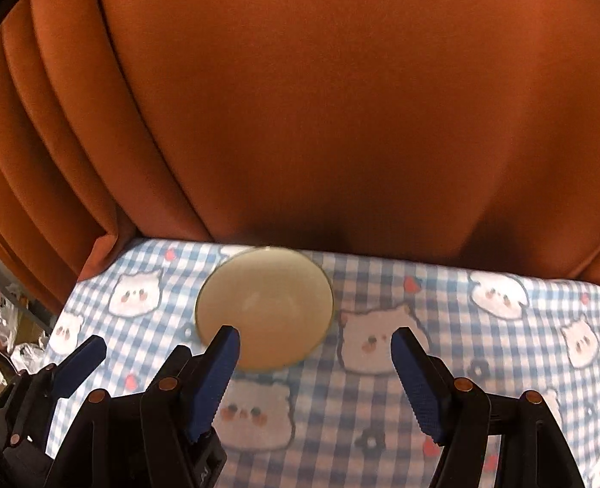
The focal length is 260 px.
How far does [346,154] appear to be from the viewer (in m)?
0.228

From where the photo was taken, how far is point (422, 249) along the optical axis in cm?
30.6

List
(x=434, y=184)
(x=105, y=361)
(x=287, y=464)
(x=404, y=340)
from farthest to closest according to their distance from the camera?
(x=105, y=361) > (x=434, y=184) > (x=287, y=464) > (x=404, y=340)

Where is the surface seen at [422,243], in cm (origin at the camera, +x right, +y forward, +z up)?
(14.9, 29.8, 0.3)

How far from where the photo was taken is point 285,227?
1.067 feet

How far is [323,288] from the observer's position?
23.3cm

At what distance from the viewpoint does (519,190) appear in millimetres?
199

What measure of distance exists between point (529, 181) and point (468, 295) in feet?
0.529

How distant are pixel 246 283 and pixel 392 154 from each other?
18.8 cm

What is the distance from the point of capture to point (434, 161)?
0.211 meters

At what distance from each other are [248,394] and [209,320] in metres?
0.086

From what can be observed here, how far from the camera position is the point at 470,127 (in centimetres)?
17.3

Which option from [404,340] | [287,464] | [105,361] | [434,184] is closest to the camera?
[404,340]

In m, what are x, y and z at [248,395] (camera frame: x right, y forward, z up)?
(-0.054, 0.228, -0.149)

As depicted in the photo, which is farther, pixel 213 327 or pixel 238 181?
pixel 238 181

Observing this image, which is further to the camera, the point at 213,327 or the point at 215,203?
the point at 215,203

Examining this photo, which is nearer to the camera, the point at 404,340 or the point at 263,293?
the point at 404,340

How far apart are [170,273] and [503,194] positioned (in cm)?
42.6

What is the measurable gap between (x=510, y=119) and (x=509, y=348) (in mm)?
254

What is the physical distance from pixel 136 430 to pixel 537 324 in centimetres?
41.6

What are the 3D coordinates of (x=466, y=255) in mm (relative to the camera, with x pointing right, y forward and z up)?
(217, 295, -12)

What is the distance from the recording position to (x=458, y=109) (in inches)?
6.49

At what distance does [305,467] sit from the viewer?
17.5 cm
